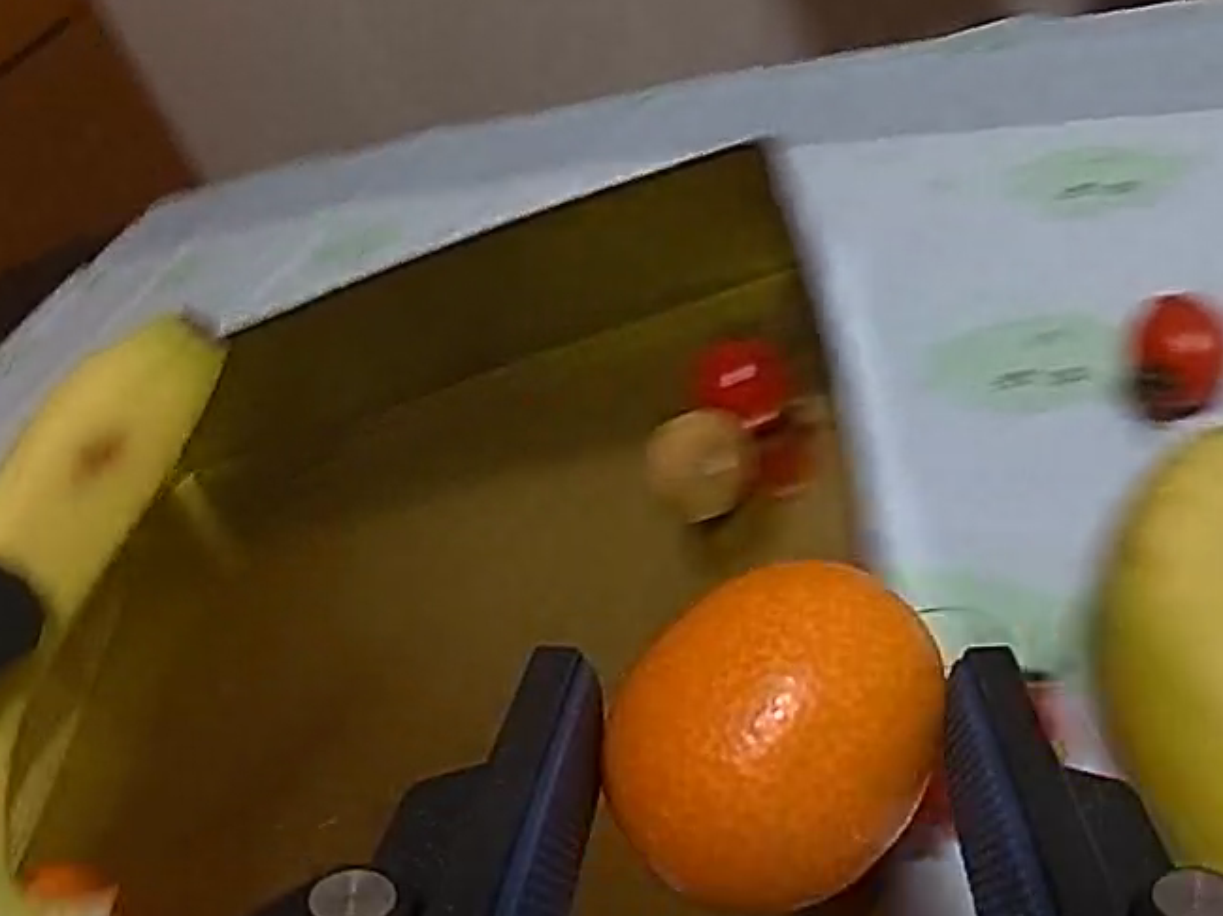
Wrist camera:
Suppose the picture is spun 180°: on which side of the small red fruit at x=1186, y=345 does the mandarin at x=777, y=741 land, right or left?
Right.
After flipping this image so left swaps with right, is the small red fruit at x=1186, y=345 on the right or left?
Left.
